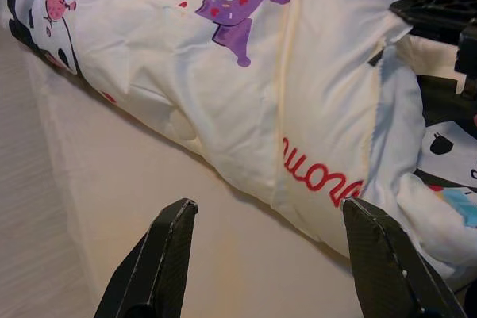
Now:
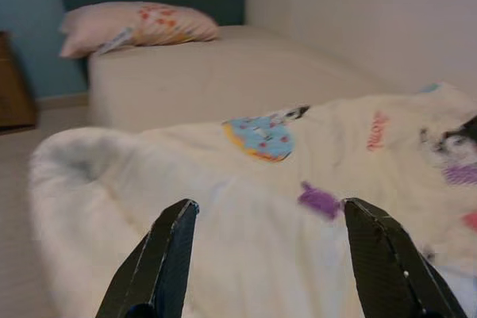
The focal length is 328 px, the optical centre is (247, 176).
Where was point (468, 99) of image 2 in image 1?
out of view
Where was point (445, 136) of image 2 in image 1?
out of view
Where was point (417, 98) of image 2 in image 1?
out of view
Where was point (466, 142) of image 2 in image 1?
out of view
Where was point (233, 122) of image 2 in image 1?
out of view
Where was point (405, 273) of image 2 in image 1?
on the gripper
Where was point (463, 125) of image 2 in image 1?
out of view
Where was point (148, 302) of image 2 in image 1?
on the gripper
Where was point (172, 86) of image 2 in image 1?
out of view
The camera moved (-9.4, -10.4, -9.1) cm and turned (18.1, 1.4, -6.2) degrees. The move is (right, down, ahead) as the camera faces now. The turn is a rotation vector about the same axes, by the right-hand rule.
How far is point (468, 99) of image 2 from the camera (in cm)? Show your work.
Same point in image 1: out of view, so can't triangulate
Depth by eye ≈ 84.6 cm
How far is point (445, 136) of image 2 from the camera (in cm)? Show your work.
Same point in image 1: out of view, so can't triangulate
Depth by eye ≈ 74.0 cm
